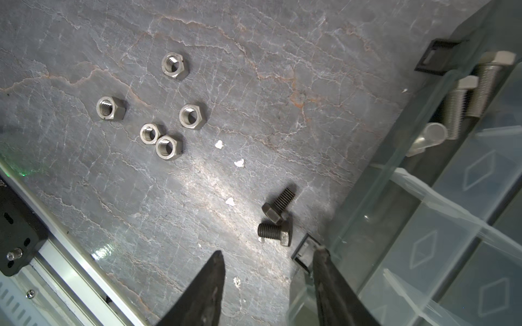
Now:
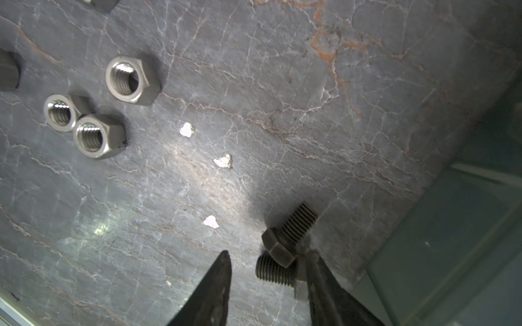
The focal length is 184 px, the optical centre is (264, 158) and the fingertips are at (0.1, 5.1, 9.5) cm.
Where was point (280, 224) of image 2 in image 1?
[273, 202]
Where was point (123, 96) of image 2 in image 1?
[187, 125]
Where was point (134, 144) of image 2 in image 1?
[187, 152]
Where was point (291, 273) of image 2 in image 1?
[279, 229]
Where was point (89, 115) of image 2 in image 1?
[165, 135]
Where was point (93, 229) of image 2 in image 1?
[154, 207]
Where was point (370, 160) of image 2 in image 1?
[325, 163]
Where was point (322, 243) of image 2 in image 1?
[299, 215]
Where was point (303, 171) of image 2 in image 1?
[286, 169]
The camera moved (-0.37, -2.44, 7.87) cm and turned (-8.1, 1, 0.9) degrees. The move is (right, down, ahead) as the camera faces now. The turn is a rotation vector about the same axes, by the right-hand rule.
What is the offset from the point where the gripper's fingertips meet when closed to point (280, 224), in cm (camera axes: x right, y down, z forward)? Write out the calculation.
Same point in image 1: (273, 202)
Lens distortion: small
Without the rotation = (273, 202) rotated by (8.1, -1, -0.9) degrees = (270, 175)
Shift in y = 175 − 224 = -49 px
Pixels from centre = 175 − 158 = 17 px
Depth = (focal length × move down − pixels from centre × move ahead) ÷ shift = (184 × (-2.44) − 17 × 7.87) ÷ (-49) = (-448.96 − 133.79) ÷ (-49) = -582.75 ÷ (-49) = 11.9 cm
Right of the camera ≈ 1.1 cm
Down from the camera ≈ 4.0 cm
From the fingertips = (right, down, depth) − fingertips = (1.1, 4.0, 11.9) − (0.1, 5.1, 9.5) = (1.0, -1.1, 2.4) cm
Between the fingers? no
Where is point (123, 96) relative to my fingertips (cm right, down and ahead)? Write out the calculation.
Same point in image 1: (187, 125)
Lens distortion: small
Without the rotation = (187, 125) rotated by (8.1, -1, -0.9) degrees = (180, 98)
Shift in x = 180 − 123 = 57 px
Pixels from centre = 180 − 264 = -84 px
Depth = (focal length × move right − pixels from centre × move ahead) ÷ shift = (184 × (-0.37) − (-84) × 7.87) ÷ 57 = (-68.08 − (-661.08)) ÷ 57 = 593 ÷ 57 = 10.4 cm
Right of the camera ≈ -8.1 cm
Down from the camera ≈ -3.3 cm
From the fingertips = (right, down, depth) − fingertips = (-8.1, -3.3, 10.4) − (0.1, 5.1, 9.5) = (-8.2, -8.4, 0.9) cm
Between the fingers? no
